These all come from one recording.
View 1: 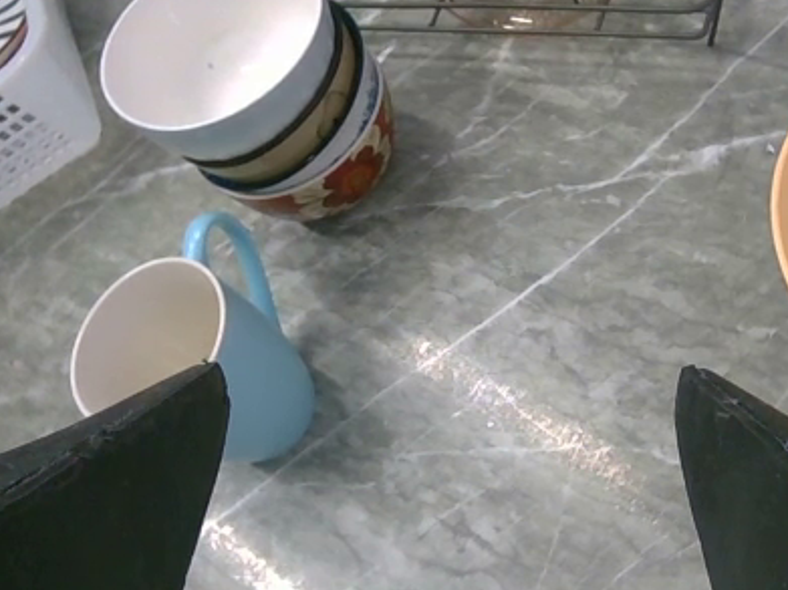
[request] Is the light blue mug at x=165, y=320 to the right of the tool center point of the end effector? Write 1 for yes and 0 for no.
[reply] 0
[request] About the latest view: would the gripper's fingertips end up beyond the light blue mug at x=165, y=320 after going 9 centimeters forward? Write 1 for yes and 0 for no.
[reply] 0
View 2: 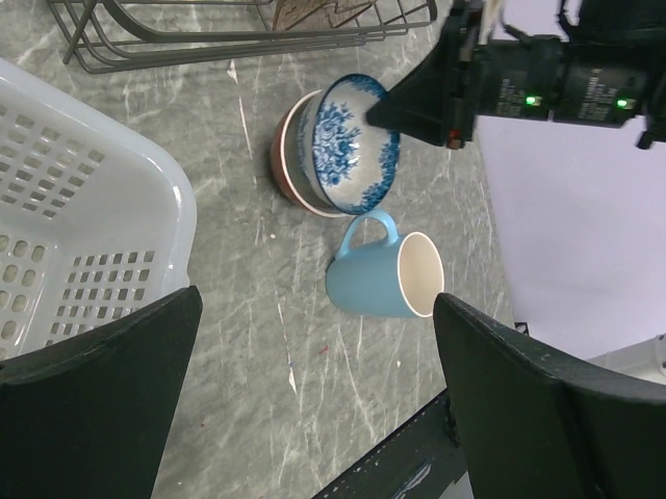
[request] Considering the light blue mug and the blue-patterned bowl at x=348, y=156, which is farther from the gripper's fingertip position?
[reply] blue-patterned bowl
